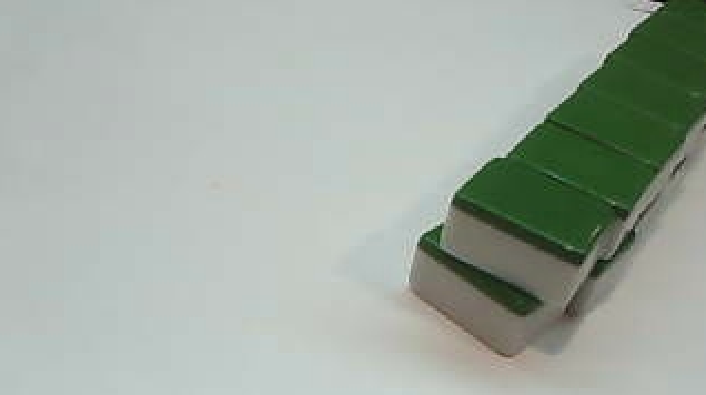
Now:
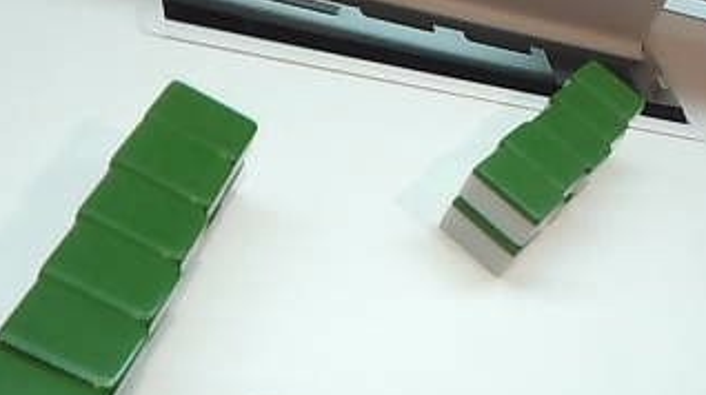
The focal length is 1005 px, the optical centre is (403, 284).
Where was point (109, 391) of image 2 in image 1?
[653, 170]
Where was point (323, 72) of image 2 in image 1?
out of view
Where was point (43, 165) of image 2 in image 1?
[552, 77]
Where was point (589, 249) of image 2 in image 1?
out of view
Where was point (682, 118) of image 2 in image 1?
out of view
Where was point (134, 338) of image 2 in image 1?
[672, 137]
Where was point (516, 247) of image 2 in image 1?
out of view
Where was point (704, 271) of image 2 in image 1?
out of view
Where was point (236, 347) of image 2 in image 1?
out of view
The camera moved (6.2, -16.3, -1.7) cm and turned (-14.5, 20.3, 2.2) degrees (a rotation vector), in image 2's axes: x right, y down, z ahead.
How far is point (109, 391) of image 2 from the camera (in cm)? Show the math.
In image 1: (653, 170)
Lens distortion: small
With the camera's turn undone = (653, 170) rotated by (14.5, -20.3, -2.2) degrees = (284, -101)
Disparity in y = -101 - 391 = -492 px
Pixels from centre = -101 - 284 = -385 px
Depth = (focal length × move down - pixels from centre × move ahead) / disparity = (1005 × (-16.3) - (-385) × (-1.7)) / (-492) = (-16381.5 - 654.5) / (-492) = -17036 / (-492) = 34.6 cm
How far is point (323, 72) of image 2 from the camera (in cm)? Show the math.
In image 1: out of view, so can't triangulate
Depth by eye ≈ 58.5 cm
